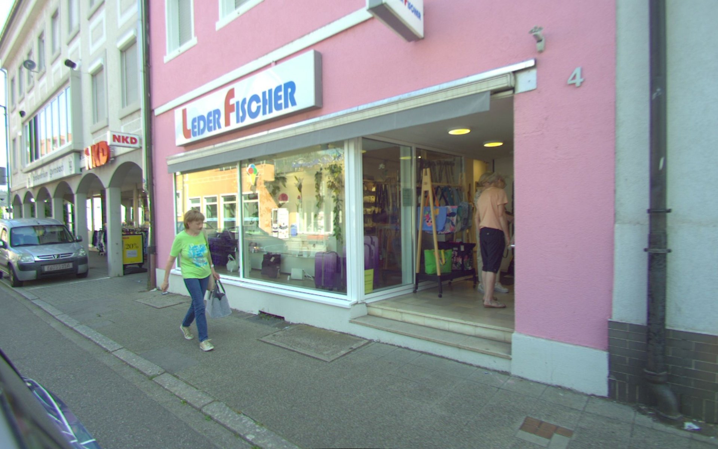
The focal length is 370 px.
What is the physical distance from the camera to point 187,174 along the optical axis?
314 inches

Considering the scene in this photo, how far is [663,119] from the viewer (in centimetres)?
266

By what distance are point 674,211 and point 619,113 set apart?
807 mm

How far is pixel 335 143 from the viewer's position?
5337 millimetres

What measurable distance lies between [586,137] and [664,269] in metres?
1.10

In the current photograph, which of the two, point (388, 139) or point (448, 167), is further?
point (448, 167)

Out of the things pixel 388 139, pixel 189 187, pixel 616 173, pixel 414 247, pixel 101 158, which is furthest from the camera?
pixel 101 158

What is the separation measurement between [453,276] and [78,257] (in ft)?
34.1

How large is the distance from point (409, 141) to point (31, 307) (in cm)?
792

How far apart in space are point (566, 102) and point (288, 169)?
16.5 ft

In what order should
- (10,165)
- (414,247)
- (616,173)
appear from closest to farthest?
(616,173) < (414,247) < (10,165)

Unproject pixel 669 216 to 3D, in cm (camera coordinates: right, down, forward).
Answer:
(221, -4, 260)

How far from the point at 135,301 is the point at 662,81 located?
10.1 meters

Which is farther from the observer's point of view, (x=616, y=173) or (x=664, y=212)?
(x=616, y=173)

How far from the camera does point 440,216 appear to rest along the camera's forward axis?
519 centimetres

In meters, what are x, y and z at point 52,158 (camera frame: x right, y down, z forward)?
(-10.78, -2.27, 13.38)

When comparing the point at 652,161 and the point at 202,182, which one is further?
the point at 202,182

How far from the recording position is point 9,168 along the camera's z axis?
21158mm

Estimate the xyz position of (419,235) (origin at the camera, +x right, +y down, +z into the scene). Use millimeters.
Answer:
(978, 181, 5533)

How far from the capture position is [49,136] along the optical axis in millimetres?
14404

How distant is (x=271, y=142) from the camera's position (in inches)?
216

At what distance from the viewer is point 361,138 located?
15.3ft

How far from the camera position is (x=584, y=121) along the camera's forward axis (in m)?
3.02
